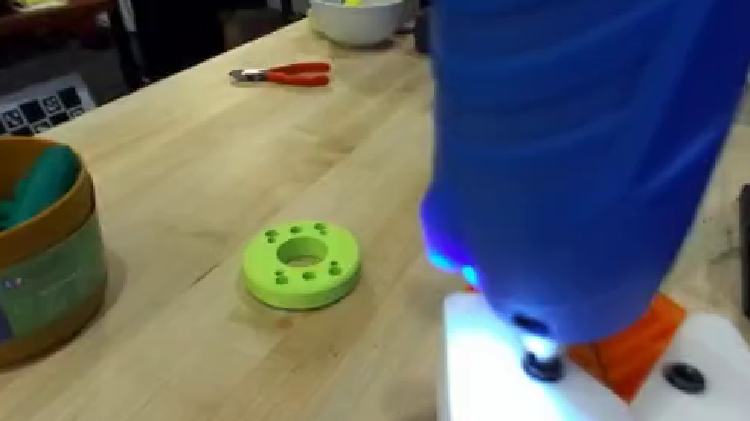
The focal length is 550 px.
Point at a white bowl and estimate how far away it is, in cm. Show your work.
Pixel: (354, 9)
Edges: (308, 13), (404, 13)
Span in the image = 404 - 308 = 96 px
Actual span ~ 14.5 cm
Depth = focal length * actual span / span in the image = 550 * 14.5 / 96 = 83.1 cm
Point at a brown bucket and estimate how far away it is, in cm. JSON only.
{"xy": [11, 278], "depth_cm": 31.4}
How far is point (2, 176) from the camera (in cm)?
39.4
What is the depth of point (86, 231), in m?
0.353
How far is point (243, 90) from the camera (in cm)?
71.7
